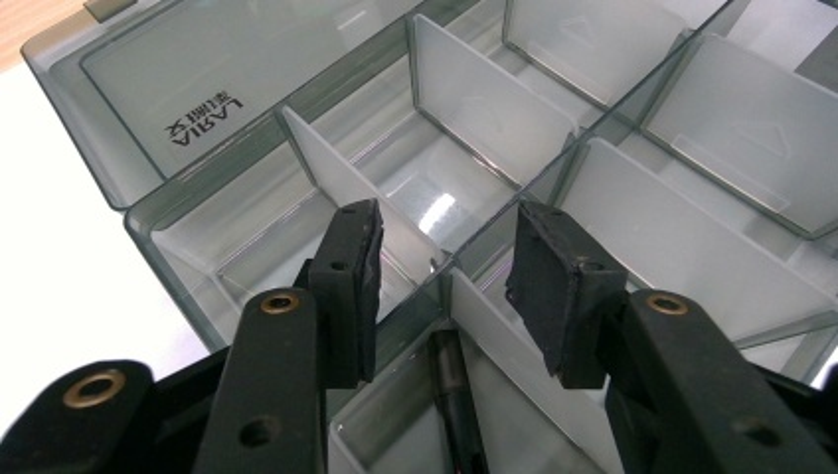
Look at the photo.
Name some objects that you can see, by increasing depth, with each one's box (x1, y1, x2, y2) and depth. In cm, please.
1. black pen: [427, 330, 488, 474], 10.6 cm
2. clear plastic organizer box: [24, 0, 838, 472], 15.6 cm

